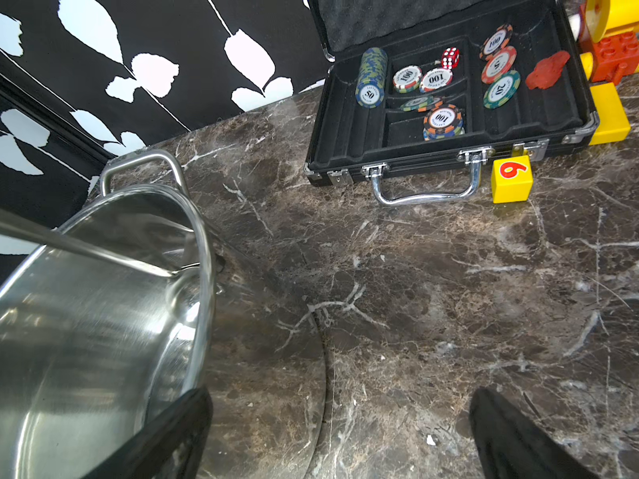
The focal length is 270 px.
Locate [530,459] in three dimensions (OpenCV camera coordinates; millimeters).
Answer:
(52, 50, 61)

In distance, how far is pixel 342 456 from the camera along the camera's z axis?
8.57 inches

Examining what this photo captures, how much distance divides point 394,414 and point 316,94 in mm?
442

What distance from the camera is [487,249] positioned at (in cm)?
23.9

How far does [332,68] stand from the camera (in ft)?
1.33

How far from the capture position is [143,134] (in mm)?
690

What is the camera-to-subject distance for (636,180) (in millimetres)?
208

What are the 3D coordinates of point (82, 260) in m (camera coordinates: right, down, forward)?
(-0.209, 0.018, 0.252)

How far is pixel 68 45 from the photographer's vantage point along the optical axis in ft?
1.73

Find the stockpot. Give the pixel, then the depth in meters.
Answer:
(61, 352), 0.261 meters

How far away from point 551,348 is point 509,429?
0.18m

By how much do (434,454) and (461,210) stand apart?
0.20 m

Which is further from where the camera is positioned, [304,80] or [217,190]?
[304,80]

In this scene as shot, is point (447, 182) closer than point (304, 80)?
Yes

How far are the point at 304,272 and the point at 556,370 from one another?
23.7cm

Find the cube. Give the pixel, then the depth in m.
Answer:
[510, 179], 0.223 m

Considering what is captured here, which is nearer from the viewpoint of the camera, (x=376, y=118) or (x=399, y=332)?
(x=399, y=332)

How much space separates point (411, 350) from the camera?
230 mm

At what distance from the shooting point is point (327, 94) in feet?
1.29

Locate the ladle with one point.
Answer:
(82,247)
